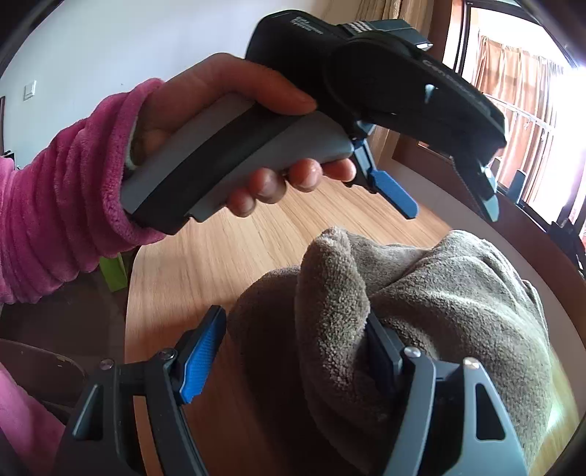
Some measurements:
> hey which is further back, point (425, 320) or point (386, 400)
point (425, 320)
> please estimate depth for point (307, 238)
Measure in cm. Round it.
28 centimetres
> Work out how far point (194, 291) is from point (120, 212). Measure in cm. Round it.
11 centimetres
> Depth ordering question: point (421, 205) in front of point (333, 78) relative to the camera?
no
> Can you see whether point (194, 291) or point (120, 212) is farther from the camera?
point (194, 291)
